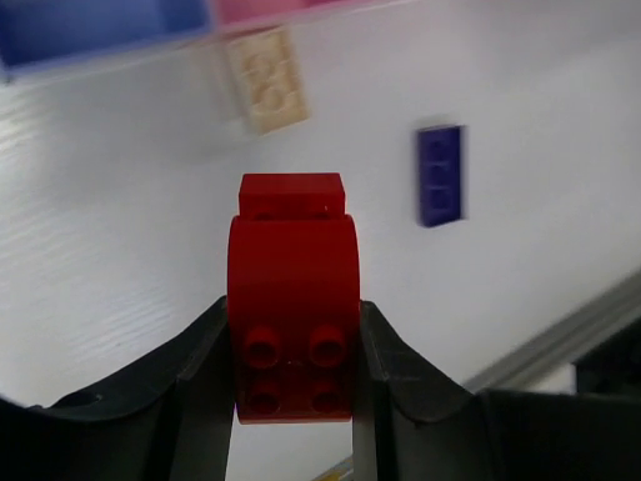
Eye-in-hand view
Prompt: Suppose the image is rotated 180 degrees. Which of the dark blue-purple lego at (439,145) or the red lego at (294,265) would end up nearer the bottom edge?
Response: The dark blue-purple lego

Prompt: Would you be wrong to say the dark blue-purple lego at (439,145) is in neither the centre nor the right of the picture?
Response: Yes

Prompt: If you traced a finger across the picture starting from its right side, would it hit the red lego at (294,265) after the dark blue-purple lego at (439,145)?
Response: Yes

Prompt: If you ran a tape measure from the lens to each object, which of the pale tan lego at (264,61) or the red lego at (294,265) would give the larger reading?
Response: The pale tan lego

